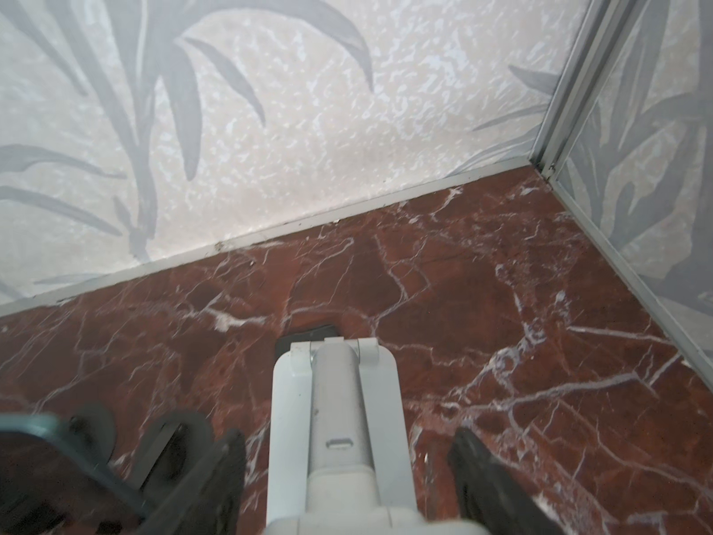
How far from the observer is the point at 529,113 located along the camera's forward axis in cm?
40.7

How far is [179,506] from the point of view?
0.06 metres

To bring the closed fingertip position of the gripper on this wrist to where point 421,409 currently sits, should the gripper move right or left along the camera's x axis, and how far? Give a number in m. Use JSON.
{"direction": "right", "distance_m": 0.065}

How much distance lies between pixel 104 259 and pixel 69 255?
40 millimetres

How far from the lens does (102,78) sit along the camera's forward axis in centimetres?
26.9

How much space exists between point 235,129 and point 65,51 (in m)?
0.14

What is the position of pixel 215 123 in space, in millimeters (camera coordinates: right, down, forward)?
(-154, -147, 323)

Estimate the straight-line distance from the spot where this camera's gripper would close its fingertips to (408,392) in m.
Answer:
0.21

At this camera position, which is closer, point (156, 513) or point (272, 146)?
point (156, 513)

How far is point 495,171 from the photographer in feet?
1.45

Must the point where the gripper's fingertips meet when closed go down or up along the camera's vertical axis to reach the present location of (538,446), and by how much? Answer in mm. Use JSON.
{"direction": "down", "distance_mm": 91}

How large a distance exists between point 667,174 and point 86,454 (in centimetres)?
53.1

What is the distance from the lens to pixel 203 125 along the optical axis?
1.054ft

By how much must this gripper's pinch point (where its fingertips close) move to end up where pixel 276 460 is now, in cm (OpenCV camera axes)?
(-3.2, 3.3, 4.4)

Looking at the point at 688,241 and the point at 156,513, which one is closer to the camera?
the point at 156,513

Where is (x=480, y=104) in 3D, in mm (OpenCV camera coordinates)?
(152, -188, 381)

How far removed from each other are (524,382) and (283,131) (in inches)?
13.84

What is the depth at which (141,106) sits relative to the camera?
29.3 centimetres

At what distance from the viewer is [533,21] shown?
32.2 centimetres

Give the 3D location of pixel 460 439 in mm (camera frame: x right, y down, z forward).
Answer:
(30, 46, 87)

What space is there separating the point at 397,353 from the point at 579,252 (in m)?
0.23

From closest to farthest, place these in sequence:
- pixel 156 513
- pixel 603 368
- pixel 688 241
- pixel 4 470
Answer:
pixel 156 513
pixel 4 470
pixel 603 368
pixel 688 241

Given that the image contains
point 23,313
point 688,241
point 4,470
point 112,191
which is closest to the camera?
point 4,470

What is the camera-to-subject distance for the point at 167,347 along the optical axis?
350 mm

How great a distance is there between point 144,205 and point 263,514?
356mm

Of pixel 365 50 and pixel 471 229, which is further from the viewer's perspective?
pixel 471 229

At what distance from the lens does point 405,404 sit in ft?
0.94
